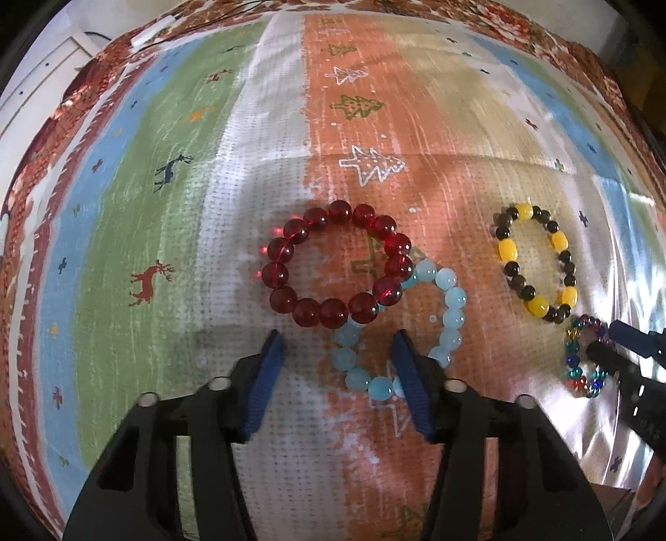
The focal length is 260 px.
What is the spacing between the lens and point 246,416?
6.5 cm

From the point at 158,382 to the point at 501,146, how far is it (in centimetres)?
29.0

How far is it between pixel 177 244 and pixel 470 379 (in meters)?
0.178

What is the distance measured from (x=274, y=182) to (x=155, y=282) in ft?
0.306

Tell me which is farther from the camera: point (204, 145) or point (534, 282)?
point (204, 145)

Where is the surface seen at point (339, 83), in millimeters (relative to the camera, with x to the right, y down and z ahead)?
(1, -176, 186)

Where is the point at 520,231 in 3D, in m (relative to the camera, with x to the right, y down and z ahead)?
(0.122, -0.029, 0.137)

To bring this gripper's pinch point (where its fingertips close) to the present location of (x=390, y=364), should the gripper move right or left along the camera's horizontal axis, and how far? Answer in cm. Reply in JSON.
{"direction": "right", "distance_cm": 2.5}

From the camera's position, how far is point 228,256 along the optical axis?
0.127m

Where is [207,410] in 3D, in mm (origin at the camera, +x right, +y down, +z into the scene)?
(-39, 40, 61)

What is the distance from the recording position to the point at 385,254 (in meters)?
0.131

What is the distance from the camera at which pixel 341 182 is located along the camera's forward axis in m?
0.146

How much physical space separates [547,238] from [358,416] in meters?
0.171

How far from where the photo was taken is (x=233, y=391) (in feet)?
0.239

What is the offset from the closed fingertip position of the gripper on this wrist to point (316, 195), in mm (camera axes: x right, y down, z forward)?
(-12, -80, 11)

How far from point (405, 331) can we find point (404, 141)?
130 millimetres

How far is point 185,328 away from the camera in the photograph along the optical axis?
4.48 inches

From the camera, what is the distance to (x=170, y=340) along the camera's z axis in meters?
0.111

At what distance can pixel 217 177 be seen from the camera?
0.477ft

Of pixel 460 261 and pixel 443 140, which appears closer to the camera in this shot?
pixel 460 261

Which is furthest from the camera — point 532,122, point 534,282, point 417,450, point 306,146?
point 532,122

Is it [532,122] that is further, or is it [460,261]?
[532,122]

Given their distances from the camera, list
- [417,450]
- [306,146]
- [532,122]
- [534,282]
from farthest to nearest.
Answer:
[532,122] > [306,146] > [534,282] > [417,450]

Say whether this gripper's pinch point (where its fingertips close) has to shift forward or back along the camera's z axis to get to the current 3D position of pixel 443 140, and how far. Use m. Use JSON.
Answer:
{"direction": "forward", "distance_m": 0.031}

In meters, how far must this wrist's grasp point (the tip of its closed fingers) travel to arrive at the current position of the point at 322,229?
0.060

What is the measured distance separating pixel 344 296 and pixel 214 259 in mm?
72

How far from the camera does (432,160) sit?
15.4cm
